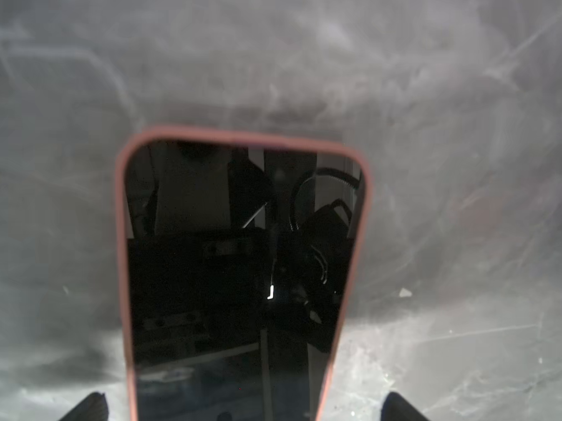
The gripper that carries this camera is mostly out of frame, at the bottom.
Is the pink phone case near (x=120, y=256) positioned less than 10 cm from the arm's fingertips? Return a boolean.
true

